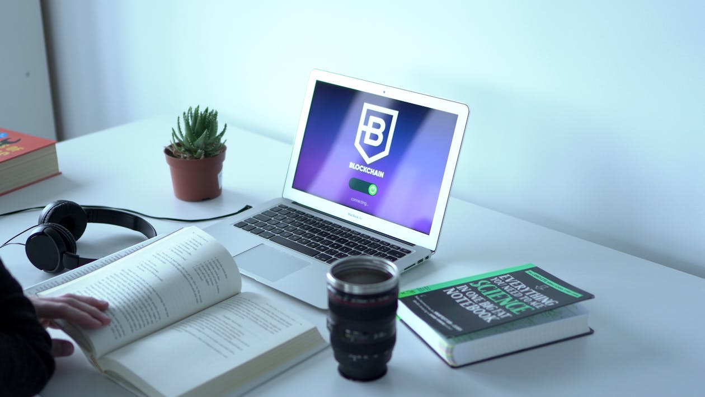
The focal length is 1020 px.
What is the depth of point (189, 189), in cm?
147.3
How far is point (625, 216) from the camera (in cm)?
139.8
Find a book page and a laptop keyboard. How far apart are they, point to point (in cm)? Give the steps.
Book page: at (155, 287), depth ≈ 113.3 cm
Laptop keyboard: at (316, 236), depth ≈ 136.0 cm
Difference across the image ≈ 17.8 cm
Depth difference = 136.0 − 113.3 = 22.7 cm
Distance = √(difference across the image² + depth difference²) = √(17.8² + 22.7²) = 28.8 cm
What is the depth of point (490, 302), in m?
1.144
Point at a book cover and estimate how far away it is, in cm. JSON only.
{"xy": [489, 299], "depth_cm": 115.3}
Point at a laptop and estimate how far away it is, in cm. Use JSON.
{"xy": [351, 186], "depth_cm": 140.8}
